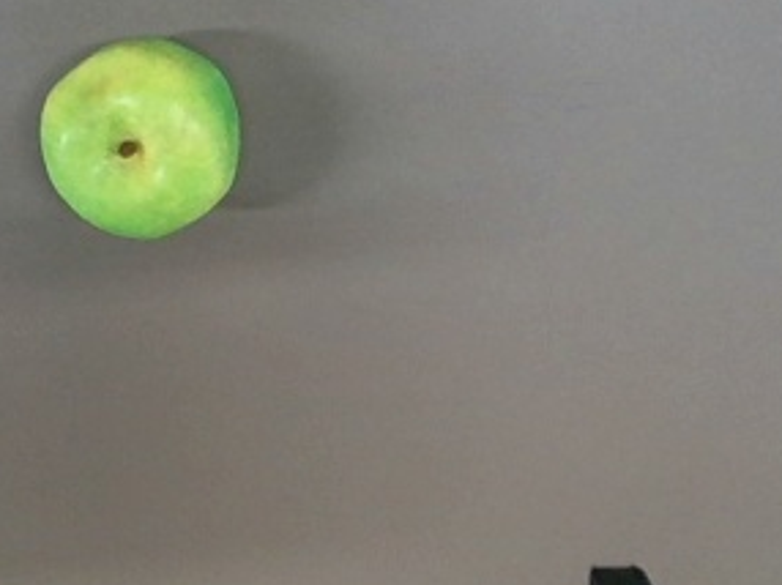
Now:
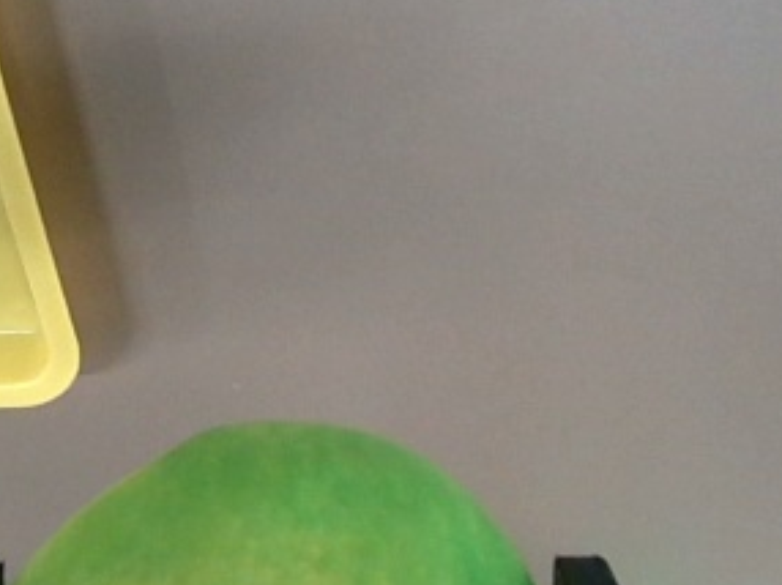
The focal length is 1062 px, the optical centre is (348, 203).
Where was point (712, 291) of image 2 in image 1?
[146, 525]
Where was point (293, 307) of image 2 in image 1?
out of view
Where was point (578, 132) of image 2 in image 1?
[2, 379]
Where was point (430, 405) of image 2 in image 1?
out of view
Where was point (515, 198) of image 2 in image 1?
out of view
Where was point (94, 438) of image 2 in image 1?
out of view
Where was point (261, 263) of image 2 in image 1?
out of view
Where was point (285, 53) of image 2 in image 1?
out of view
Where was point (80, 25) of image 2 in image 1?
out of view
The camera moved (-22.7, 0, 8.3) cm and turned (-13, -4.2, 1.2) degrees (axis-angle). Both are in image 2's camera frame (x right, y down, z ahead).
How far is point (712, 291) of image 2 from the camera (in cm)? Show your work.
Same point in image 1: (146, 525)
Lens distortion: small
Without the rotation = (146, 525) rotated by (13, 4.2, -1.2) degrees = (237, 276)
Shift in x = 237 - 712 = -475 px
Pixels from centre = 237 - 348 = -111 px
Depth = (focal length × move right - pixels from centre × move ahead) / shift = (1062 × (-22.7) - (-111) × 8.3) / (-475) = (-24107.4 - (-921.3)) / (-475) = -23186.1 / (-475) = 48.8 cm
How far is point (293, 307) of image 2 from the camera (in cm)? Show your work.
Same point in image 1: out of view, so can't triangulate
Depth by eye ≈ 50.6 cm
